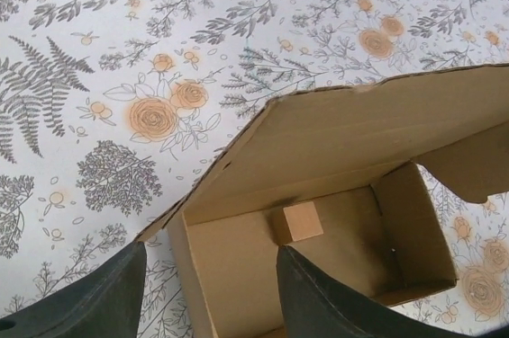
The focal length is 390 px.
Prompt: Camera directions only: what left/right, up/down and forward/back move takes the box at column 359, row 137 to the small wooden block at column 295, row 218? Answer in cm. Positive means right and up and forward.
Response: -0.4, -3.9, 11.8

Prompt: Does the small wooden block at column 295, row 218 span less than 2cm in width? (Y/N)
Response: N.

